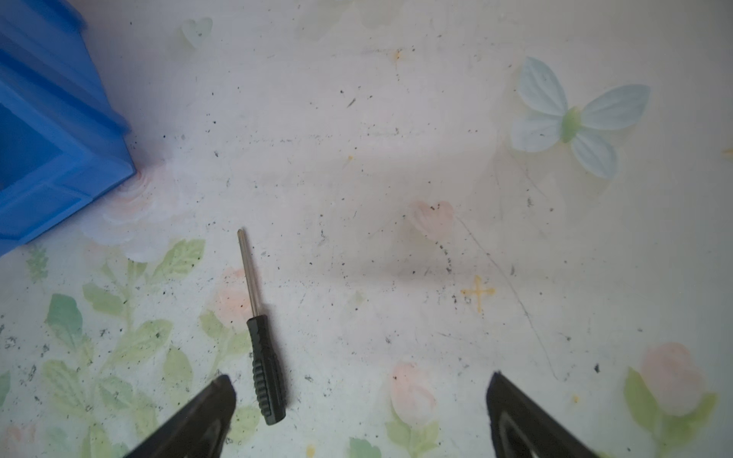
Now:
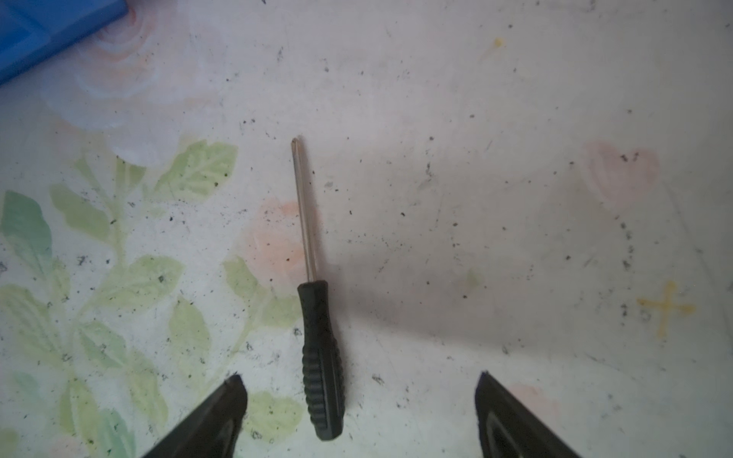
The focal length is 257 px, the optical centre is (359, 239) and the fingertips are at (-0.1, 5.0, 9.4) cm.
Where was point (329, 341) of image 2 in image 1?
[269, 354]
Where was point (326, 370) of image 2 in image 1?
[267, 373]
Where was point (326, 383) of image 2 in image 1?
[268, 382]
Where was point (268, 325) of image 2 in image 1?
[231, 354]
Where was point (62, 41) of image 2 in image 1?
[95, 197]
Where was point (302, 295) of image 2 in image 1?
[250, 326]
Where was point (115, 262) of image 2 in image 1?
[126, 330]
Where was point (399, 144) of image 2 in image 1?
[303, 221]
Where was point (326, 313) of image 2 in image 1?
[267, 337]
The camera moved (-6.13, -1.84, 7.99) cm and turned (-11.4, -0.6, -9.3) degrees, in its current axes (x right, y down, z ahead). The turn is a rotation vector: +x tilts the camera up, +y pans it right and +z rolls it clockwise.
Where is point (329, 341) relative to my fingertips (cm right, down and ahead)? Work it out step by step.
Same point in image 1: (269, 354)
Lens distortion: small
With the camera's turn undone = (269, 354) rotated by (11.4, 0.6, 9.3) degrees = (265, 282)
Shift in x = 265 − 329 = -64 px
Pixels from centre = 265 − 359 = -94 px
Depth = (focal length × move right − pixels from centre × move ahead) ÷ shift = (257 × (-6.13) − (-94) × 7.99) ÷ (-64) = (-1575.41 − (-751.06)) ÷ (-64) = -824.35 ÷ (-64) = 12.9 cm
Right of the camera ≈ -1.5 cm
Down from the camera ≈ 4.8 cm
Offset = (right, down, depth) − fingertips = (-1.5, 4.8, 12.9) − (-0.1, 5.0, 9.4) = (-1.4, -0.2, 3.5) cm
Between the fingers? no
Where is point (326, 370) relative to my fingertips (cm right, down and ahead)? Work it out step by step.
Same point in image 1: (267, 373)
Lens distortion: small
With the camera's turn undone = (267, 373) rotated by (11.4, 0.6, 9.3) degrees = (262, 299)
Shift in y = 299 − 370 = -71 px
Pixels from centre = 299 − 239 = 60 px
Depth = (focal length × move down − pixels from centre × move ahead) ÷ shift = (257 × (-1.84) − 60 × 7.99) ÷ (-71) = (-472.88 − 479.4) ÷ (-71) = -952.28 ÷ (-71) = 13.4 cm
Right of the camera ≈ -1.7 cm
Down from the camera ≈ 6.4 cm
Offset = (right, down, depth) − fingertips = (-1.7, 6.4, 13.4) − (-0.1, 5.0, 9.4) = (-1.6, 1.4, 4.0) cm
Between the fingers? no
